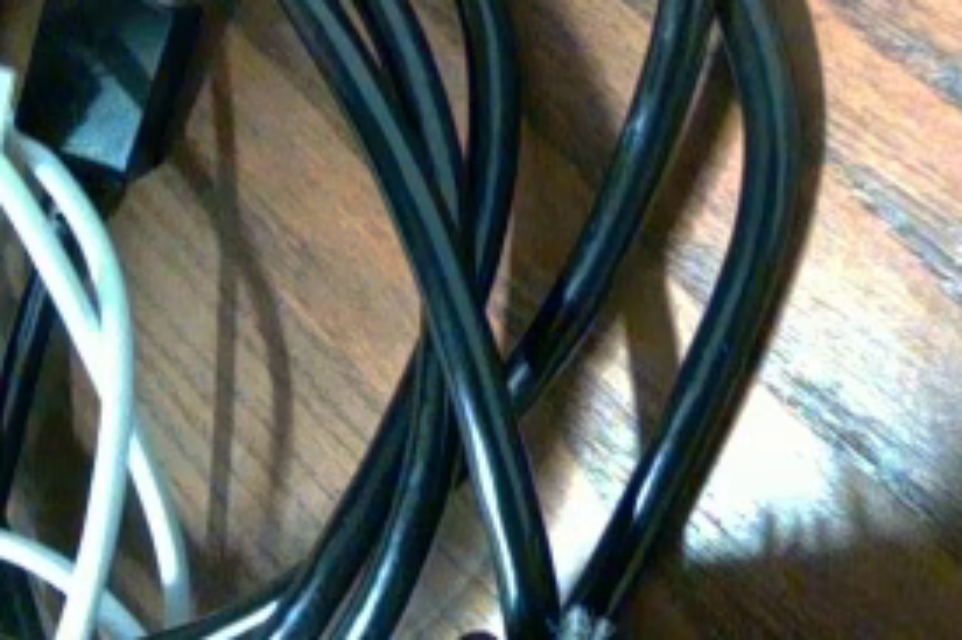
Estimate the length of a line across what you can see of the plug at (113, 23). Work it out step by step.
Real span: about 1.6 cm
Opposite edges: (45, 7), (194, 43)
Apparent span = sqrt((194 - 45)^2 + (43 - 7)^2) = 153 px
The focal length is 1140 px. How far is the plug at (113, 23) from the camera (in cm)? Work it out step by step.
Depth = focal length * real span / apparent span = 1140 * 1.6 / 153 = 11.9 cm
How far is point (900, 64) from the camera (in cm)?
8.2
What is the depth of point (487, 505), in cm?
8.6
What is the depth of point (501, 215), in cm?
9.8
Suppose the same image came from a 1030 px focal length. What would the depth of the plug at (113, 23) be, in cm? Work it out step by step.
Depth = focal length * real span / apparent span = 1030 * 1.6 / 153 = 10.8 cm
